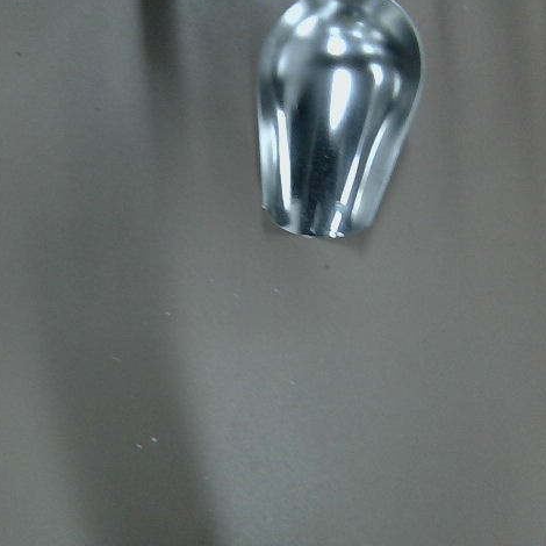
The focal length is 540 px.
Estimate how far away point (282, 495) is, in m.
0.369
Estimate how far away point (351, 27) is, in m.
0.326
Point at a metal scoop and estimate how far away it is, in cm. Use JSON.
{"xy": [343, 60], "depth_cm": 33.1}
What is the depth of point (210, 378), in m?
0.368
